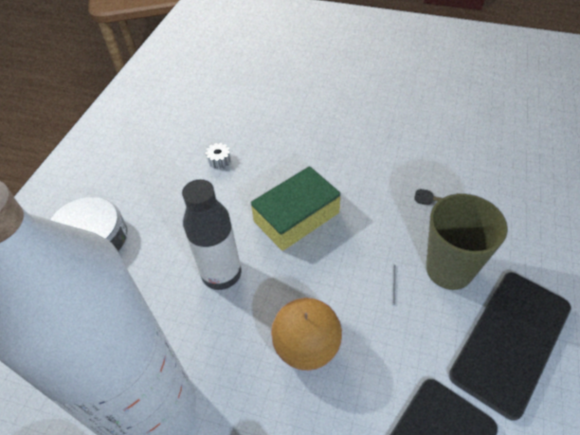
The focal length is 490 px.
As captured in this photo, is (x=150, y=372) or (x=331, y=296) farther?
(x=331, y=296)

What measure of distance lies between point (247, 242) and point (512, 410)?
1.086ft

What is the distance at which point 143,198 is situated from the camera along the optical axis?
0.645 m

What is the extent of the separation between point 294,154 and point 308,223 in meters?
0.142

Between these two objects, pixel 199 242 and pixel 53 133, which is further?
pixel 53 133

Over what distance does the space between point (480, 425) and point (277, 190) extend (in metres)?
0.328

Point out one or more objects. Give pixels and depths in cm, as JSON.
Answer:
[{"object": "sponge", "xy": [296, 208], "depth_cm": 57.5}, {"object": "phone", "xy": [511, 345], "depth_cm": 49.3}, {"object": "bottle", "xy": [67, 317], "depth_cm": 26.9}]

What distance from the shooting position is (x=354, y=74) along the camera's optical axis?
0.791 m

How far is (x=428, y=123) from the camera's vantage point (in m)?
0.713

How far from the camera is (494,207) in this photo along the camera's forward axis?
0.500 m

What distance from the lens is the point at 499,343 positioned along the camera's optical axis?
1.624ft

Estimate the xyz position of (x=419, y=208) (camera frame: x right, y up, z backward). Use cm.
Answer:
(16.3, 1.1, -61.6)

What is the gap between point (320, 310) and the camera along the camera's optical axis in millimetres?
468

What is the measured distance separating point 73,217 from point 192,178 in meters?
0.155

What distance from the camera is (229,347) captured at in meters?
0.515

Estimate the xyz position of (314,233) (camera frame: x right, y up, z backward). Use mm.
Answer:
(29, -20, -600)

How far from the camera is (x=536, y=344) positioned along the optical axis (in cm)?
49.3

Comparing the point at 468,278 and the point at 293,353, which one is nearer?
the point at 293,353
